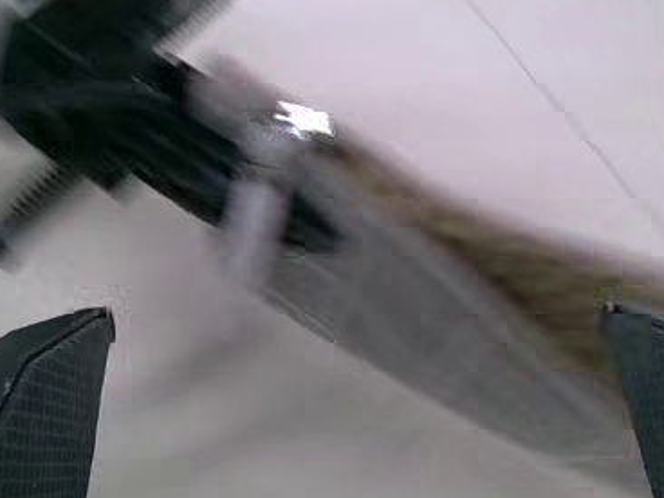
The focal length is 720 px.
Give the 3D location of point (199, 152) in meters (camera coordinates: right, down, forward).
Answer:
(-0.036, -0.026, 0.191)

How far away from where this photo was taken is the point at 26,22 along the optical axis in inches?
7.40

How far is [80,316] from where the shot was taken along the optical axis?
9.1 cm

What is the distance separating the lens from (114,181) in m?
0.21

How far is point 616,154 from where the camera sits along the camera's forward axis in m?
0.39

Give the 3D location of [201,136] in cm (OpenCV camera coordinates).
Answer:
(-3.5, -3.0, 19.0)

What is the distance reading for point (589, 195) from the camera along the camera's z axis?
0.36 metres

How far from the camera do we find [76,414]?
0.271 feet

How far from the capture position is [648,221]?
1.172 ft

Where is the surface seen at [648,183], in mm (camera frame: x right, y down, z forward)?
(164, -34, 379)

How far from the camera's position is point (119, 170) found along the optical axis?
0.674 feet

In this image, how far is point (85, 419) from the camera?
8.6 centimetres
